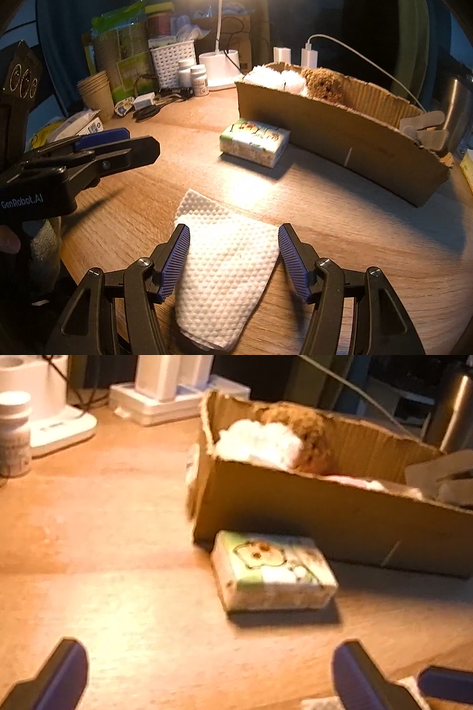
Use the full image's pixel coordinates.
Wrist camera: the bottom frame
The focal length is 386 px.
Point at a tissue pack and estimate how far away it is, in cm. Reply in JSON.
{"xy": [274, 572], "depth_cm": 20.8}
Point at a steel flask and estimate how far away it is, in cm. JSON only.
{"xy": [465, 405], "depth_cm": 40.4}
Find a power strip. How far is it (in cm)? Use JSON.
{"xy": [160, 408], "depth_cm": 39.0}
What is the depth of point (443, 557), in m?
0.266
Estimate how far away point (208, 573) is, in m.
0.235
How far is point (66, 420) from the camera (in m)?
0.341
